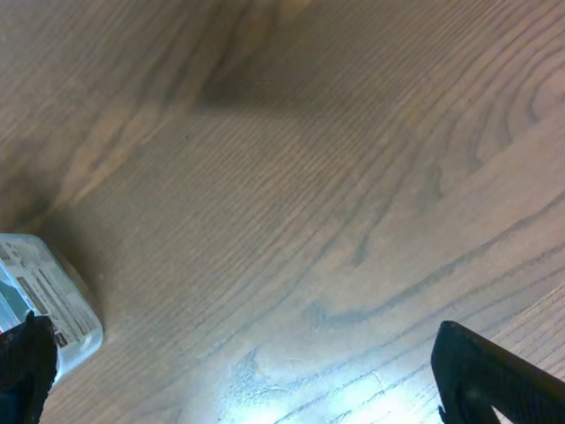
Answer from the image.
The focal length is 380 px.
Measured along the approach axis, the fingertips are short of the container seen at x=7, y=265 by 5.3 in.
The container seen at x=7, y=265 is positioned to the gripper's left.
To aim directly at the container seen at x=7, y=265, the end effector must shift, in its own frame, down.
